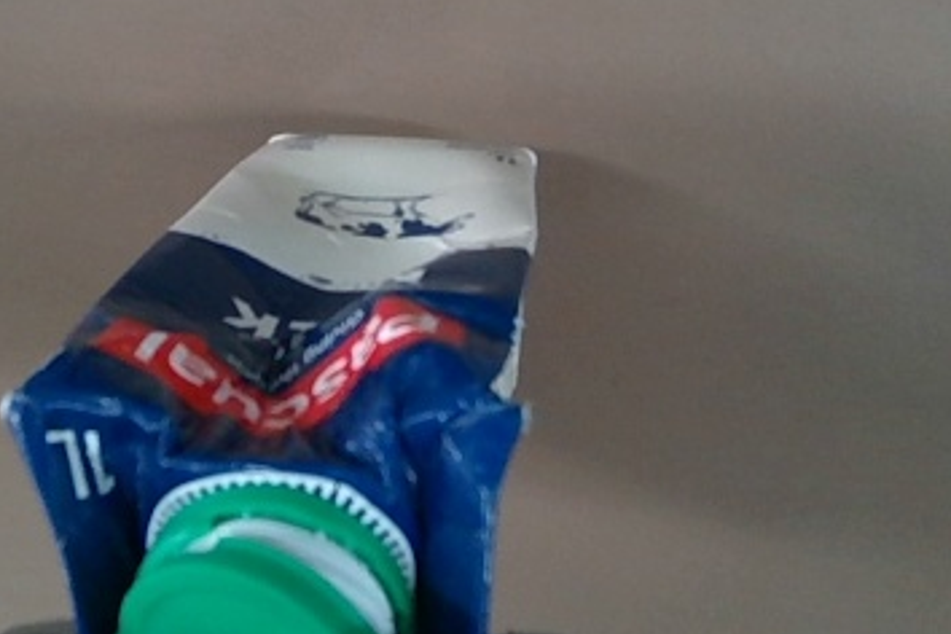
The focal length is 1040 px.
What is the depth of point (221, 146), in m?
0.337
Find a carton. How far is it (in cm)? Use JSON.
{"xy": [307, 449], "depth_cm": 12.4}
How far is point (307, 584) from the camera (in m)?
0.106
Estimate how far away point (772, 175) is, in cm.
31.9
